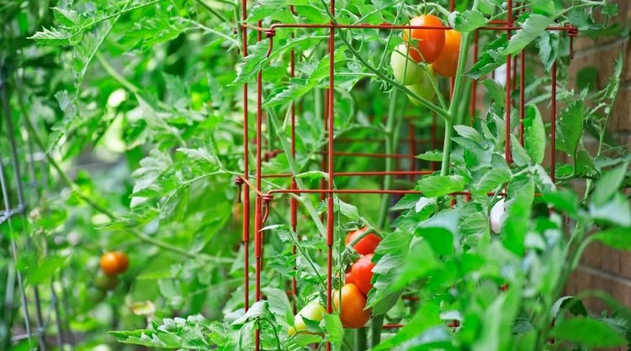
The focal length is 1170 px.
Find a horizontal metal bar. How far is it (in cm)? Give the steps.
Location: (395, 27)
Edges: (241, 24), (576, 29)
Size in the image = sqrt((576 - 241)**2 + (29 - 24)**2) = 335 px
Physical size ~ 39.9 cm
Depth = focal length * physical size / size in the image = 1170 * 39.9 / 335 = 139.4 cm
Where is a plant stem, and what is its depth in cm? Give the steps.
Location: (455, 100)
Edges: (442, 174), (474, 2)
Size in the image = sqrt((474 - 442)**2 + (174 - 2)**2) = 175 px
Physical size ~ 21.0 cm
Depth = focal length * physical size / size in the image = 1170 * 21.0 / 175 = 140.4 cm
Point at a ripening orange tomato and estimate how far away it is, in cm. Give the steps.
Location: (425, 39)
Edges: (424, 61), (426, 14)
Size in the image = sqrt((426 - 424)**2 + (61 - 14)**2) = 47 px
Physical size ~ 5.7 cm
Depth = focal length * physical size / size in the image = 1170 * 5.7 / 47 = 141.9 cm
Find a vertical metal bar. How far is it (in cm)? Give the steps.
Location: (292, 178)
Edges: (292, 6), (294, 311)
Size in the image = sqrt((294 - 292)**2 + (311 - 6)**2) = 305 px
Physical size ~ 41.9 cm
Depth = focal length * physical size / size in the image = 1170 * 41.9 / 305 = 160.7 cm
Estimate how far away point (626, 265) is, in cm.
165.9
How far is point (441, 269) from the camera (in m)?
1.101
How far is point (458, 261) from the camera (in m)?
1.091
